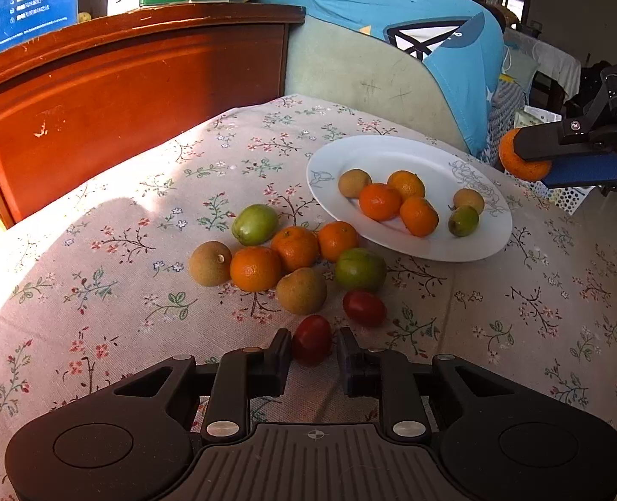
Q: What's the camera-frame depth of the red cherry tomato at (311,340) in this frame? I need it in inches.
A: about 5.5 inches
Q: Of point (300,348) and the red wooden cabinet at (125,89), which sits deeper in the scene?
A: the red wooden cabinet at (125,89)
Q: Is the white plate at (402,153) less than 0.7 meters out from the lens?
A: yes
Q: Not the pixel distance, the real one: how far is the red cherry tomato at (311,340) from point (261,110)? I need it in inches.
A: about 14.9 inches
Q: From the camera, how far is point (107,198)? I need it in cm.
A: about 25.9 centimeters
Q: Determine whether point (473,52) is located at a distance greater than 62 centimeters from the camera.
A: no
